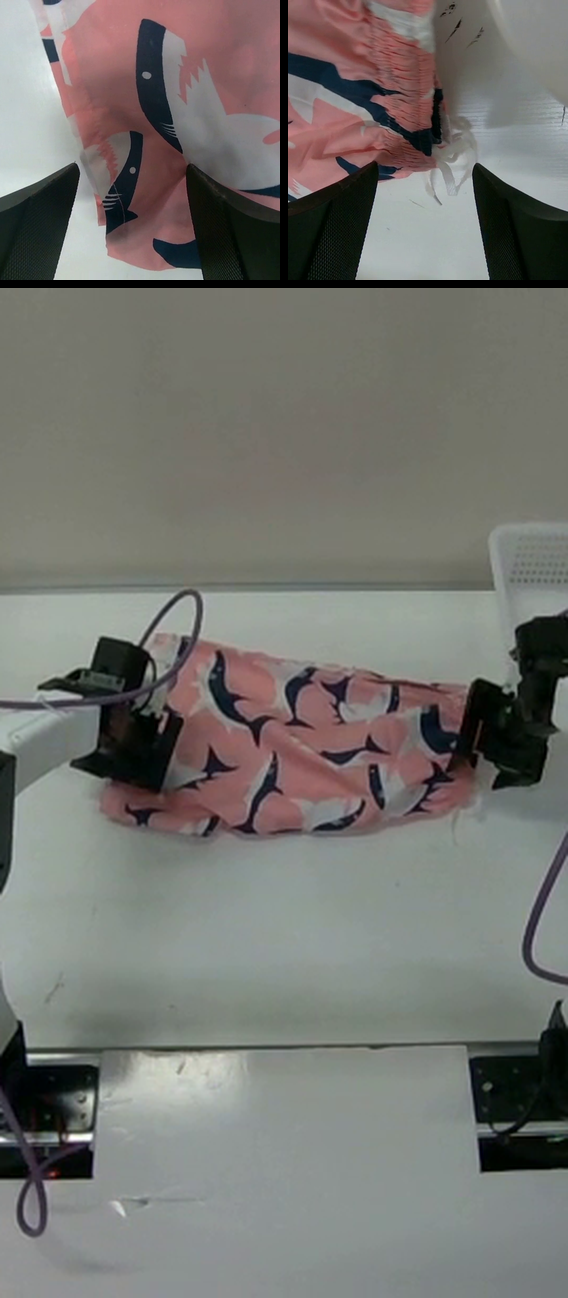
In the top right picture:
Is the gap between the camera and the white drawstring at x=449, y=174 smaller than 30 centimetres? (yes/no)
Yes.
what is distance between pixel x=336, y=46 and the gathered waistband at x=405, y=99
45 millimetres
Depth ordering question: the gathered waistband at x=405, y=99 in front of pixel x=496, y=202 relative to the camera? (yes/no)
No.
